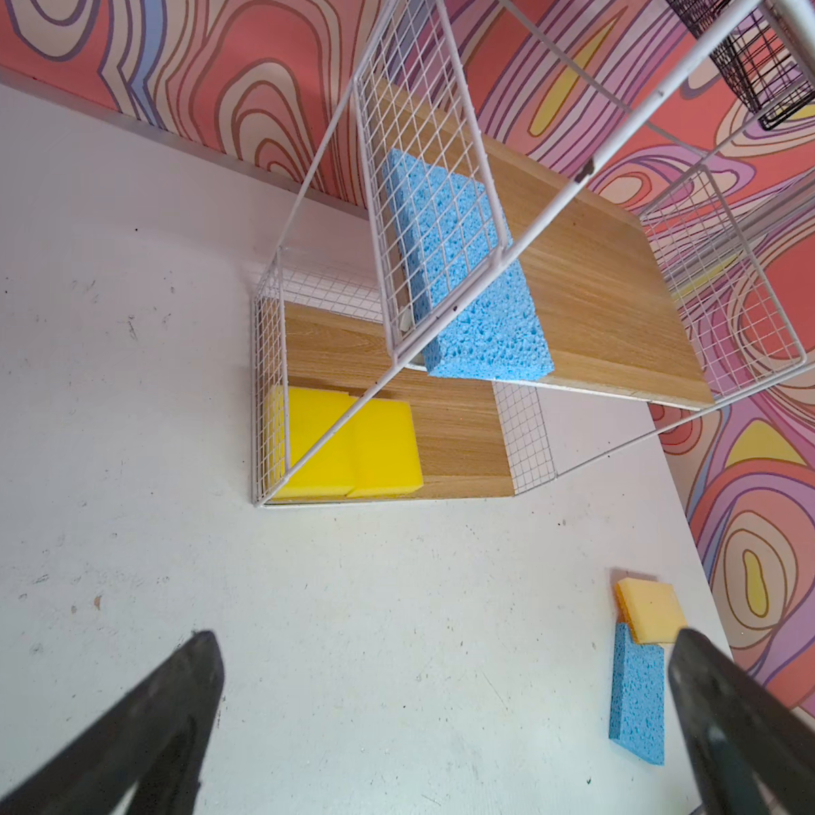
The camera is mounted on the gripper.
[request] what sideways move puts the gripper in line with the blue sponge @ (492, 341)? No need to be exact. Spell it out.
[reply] Right by three centimetres.
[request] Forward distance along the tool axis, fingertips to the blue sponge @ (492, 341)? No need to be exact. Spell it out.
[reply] Fifteen centimetres.
